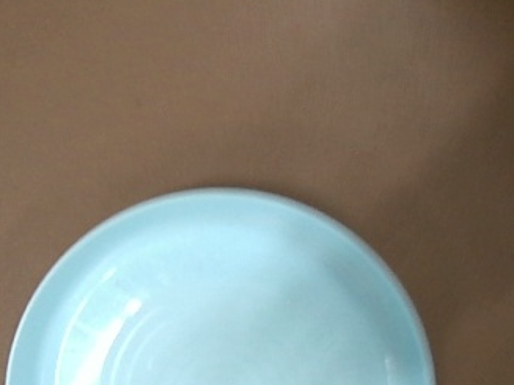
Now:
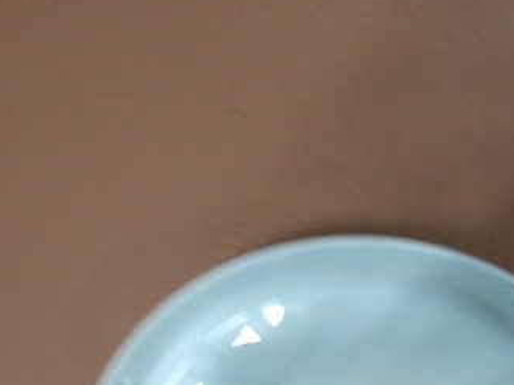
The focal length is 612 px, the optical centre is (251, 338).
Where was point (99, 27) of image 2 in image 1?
[37, 31]
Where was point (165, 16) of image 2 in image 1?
[90, 28]
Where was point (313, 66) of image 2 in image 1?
[199, 74]
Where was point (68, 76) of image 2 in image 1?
[10, 65]
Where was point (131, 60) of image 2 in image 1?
[62, 58]
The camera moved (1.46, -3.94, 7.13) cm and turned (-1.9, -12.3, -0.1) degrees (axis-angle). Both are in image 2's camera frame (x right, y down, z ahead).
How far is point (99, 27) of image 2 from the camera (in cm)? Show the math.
In image 1: (37, 31)
Lens distortion: small
Corrected for the turn = (37, 31) rotated by (1.9, 12.3, 0.1) degrees = (174, 21)
Disparity in x = 174 - 99 = 75 px
Pixels from centre = 174 - 251 = -77 px
Depth = (focal length * move right - pixels from centre * move ahead) / disparity = (612 * 1.46 - (-77) * 7.13) / 75 = (893.52 - (-549.01)) / 75 = 1442.53 / 75 = 19.2 cm
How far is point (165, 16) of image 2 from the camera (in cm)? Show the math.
In image 1: (90, 28)
Lens distortion: small
Corrected for the turn = (90, 28) rotated by (1.9, 12.3, 0.1) degrees = (224, 12)
Disparity in x = 224 - 165 = 59 px
Pixels from centre = 224 - 251 = -27 px
Depth = (focal length * move right - pixels from centre * move ahead) / disparity = (612 * 1.46 - (-27) * 7.13) / 59 = (893.52 - (-192.51)) / 59 = 1086.03 / 59 = 18.4 cm
